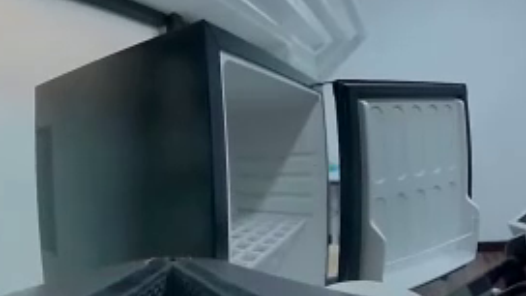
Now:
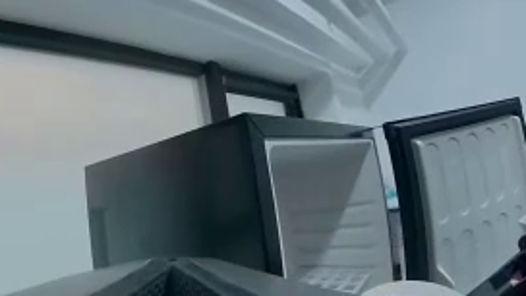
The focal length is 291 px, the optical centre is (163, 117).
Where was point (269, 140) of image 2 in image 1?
[224, 53]
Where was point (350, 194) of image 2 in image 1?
[295, 144]
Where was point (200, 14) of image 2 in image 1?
out of view
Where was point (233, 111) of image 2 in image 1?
hidden
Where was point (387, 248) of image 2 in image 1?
[324, 199]
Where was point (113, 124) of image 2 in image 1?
[68, 63]
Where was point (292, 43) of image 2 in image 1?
[257, 9]
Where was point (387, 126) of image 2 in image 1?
[337, 83]
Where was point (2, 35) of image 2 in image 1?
out of view
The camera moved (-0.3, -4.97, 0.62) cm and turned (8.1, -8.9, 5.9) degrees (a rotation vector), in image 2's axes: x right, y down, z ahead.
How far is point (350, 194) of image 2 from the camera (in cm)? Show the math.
Same point in image 1: (295, 144)
Lens distortion: too large to triangulate
Estimated depth: about 48.7 cm
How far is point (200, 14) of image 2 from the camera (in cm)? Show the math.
Same point in image 1: out of view, so can't triangulate
Estimated depth: about 115.2 cm
